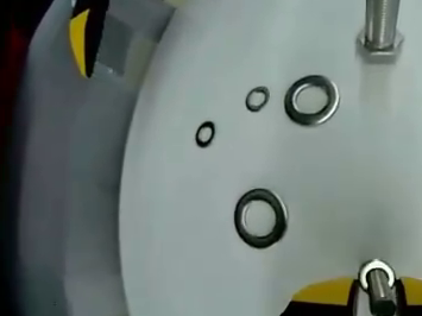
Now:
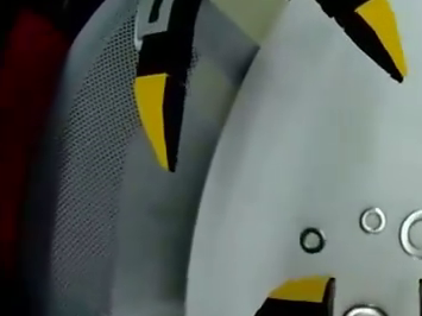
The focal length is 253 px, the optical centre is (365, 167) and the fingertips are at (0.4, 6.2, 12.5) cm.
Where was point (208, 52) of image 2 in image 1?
[138, 28]
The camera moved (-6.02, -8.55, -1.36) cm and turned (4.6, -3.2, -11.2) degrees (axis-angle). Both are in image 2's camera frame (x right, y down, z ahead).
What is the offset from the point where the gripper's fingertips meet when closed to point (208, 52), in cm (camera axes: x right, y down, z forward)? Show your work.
In image 1: (138, 28)
Lens distortion: too large to triangulate
Estimated depth ≈ 18.4 cm
Right of the camera ≈ -14.6 cm
Down from the camera ≈ -10.7 cm
From the fingertips = (right, down, depth) - fingertips = (-14.6, -10.7, 18.4) - (0.4, 6.2, 12.5) = (-15.0, -16.9, 5.9) cm
Between the fingers? no
